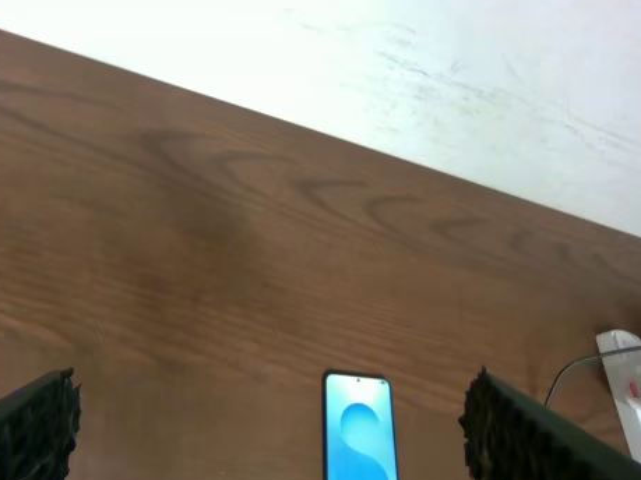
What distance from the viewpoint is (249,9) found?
19.04 inches

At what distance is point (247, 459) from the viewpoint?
1.311 feet

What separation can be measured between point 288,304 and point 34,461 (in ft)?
1.36

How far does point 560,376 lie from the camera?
1.987ft

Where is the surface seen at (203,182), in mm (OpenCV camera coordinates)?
(-137, -67, 516)

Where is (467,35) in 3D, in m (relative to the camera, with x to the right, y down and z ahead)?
(0.160, -0.225, 0.513)

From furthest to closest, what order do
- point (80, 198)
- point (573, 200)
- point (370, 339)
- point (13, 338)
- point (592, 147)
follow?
point (573, 200) → point (592, 147) → point (370, 339) → point (80, 198) → point (13, 338)

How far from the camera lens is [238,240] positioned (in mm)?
500

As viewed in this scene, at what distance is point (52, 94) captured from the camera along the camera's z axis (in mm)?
487

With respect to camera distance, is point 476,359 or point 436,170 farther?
point 436,170

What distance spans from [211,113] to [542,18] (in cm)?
38.6

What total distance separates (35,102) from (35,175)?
0.322ft

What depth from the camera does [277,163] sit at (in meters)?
0.58

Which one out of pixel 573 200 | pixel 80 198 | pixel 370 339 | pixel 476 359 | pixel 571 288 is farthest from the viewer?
pixel 573 200

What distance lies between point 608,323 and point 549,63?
38.9cm

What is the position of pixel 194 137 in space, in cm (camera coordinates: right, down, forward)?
(-15.4, -12.6, 54.2)

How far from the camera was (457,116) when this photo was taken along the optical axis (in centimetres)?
61.1

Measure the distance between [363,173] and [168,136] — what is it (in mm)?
264

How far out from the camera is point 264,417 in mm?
422

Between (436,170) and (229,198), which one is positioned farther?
(436,170)

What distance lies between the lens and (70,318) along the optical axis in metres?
0.39

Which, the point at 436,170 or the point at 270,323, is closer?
the point at 270,323

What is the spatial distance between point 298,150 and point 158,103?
0.19 m
